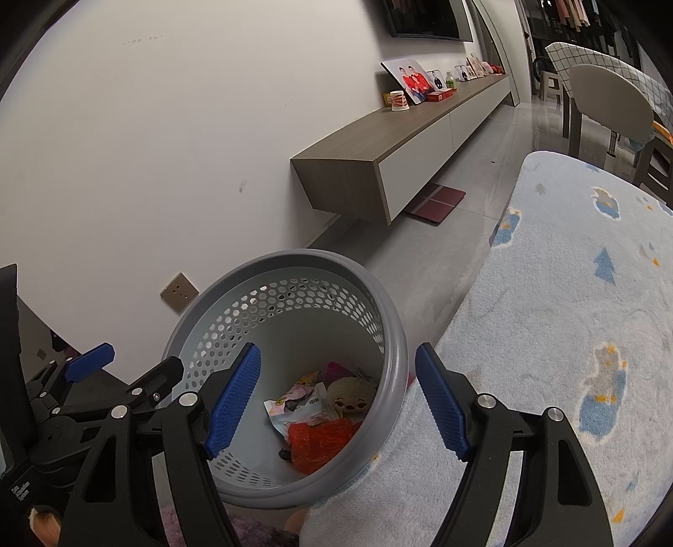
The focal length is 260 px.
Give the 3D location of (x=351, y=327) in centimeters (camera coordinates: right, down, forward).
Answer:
(1.7, 5.1, 32.3)

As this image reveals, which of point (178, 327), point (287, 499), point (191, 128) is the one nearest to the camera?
point (287, 499)

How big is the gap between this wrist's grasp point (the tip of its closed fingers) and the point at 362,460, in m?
0.078

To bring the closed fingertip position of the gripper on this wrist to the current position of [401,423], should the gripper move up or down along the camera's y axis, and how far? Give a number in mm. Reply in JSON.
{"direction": "down", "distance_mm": 59}

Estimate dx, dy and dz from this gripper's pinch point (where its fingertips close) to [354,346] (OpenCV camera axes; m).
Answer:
(0.021, 0.043, 0.215)

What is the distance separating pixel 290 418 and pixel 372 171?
554 millimetres

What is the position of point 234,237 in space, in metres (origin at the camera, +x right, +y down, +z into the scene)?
(-0.301, -0.146, 0.703)

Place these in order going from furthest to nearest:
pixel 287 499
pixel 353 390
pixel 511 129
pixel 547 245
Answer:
pixel 511 129 → pixel 353 390 → pixel 547 245 → pixel 287 499

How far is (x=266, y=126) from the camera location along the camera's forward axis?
24.90 inches

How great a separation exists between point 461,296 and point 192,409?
2.488 ft

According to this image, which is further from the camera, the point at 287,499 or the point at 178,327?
the point at 178,327

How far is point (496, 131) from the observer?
1381 millimetres

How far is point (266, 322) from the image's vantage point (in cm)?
35.4

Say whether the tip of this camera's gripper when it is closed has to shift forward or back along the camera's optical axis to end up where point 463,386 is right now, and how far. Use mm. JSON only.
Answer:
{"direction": "back", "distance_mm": 49}

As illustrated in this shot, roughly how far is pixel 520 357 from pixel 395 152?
0.599m

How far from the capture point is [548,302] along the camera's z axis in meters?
0.174

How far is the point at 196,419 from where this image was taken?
6.6 centimetres

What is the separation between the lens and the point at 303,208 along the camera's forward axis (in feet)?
2.772

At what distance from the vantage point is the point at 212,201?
61.4 cm

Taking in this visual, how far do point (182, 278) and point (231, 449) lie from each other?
1.690ft

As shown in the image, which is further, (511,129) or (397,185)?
(511,129)

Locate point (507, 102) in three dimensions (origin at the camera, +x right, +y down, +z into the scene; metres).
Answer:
(1.830, -2.002, 1.799)

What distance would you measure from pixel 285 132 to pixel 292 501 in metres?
0.842

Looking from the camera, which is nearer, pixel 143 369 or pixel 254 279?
pixel 254 279

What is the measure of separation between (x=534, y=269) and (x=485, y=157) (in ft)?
4.464

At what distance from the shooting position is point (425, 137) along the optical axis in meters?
0.681

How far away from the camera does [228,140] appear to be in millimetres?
573
